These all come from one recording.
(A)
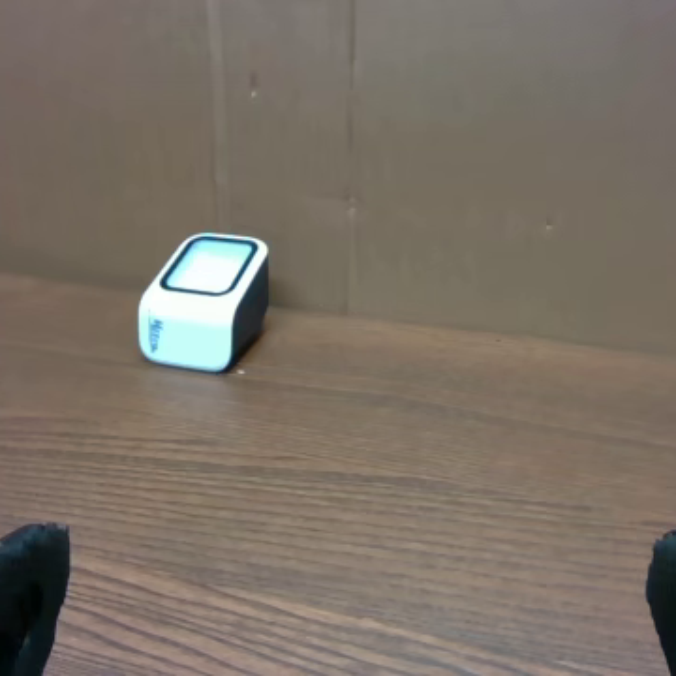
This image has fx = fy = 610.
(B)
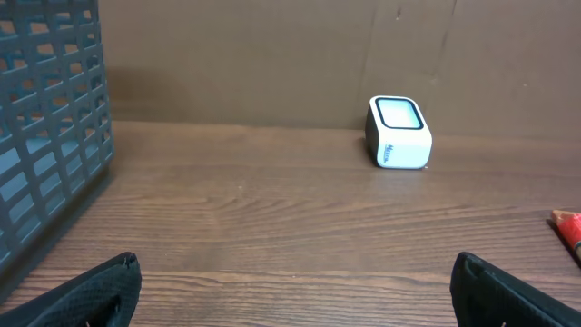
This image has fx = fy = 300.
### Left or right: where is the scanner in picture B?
Right

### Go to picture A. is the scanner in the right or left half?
Left

